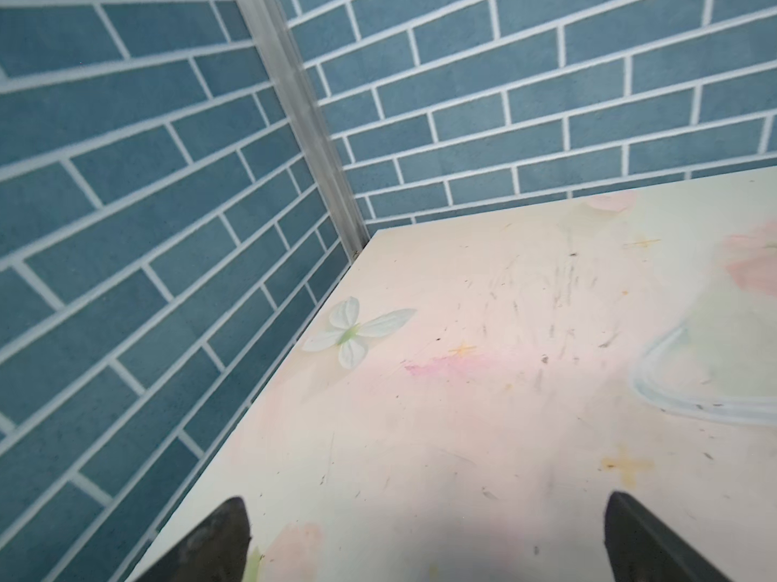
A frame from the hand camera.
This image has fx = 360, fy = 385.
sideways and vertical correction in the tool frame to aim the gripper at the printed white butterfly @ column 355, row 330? 2.6 inches left and 4.1 inches down
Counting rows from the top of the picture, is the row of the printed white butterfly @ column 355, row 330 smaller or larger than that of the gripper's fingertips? Smaller
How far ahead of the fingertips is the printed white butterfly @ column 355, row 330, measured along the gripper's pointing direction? Approx. 10.1 inches
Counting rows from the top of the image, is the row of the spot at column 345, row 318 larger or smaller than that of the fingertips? Smaller
